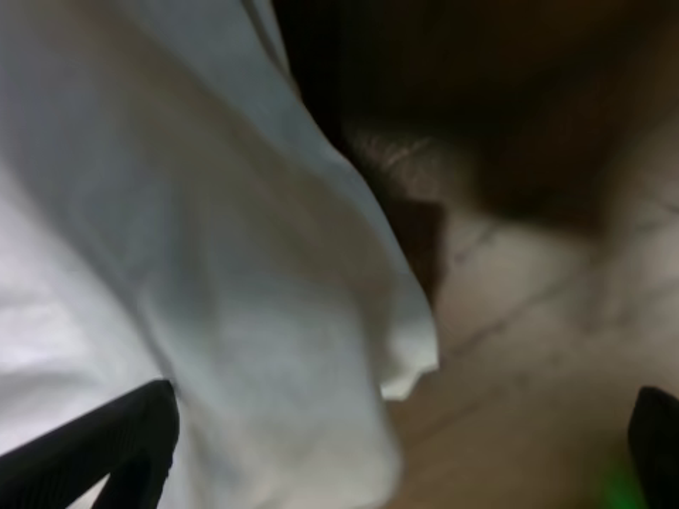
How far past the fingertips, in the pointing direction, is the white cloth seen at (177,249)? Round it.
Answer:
3 cm
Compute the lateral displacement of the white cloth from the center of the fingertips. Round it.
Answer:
left: 6 cm
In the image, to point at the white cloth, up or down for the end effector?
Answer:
up
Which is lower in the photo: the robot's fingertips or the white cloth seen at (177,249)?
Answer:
the robot's fingertips
